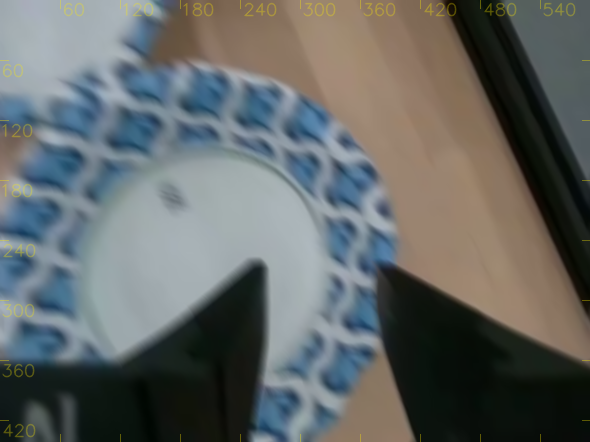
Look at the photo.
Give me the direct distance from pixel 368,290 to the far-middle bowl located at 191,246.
93 mm
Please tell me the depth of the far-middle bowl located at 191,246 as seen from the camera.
207 mm
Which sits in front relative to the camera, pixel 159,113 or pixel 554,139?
pixel 159,113
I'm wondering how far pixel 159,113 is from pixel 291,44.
100 mm
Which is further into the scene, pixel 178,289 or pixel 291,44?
pixel 291,44
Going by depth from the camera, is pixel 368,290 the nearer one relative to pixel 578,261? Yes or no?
yes
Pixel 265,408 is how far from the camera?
178 mm
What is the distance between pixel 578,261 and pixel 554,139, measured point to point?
74 mm
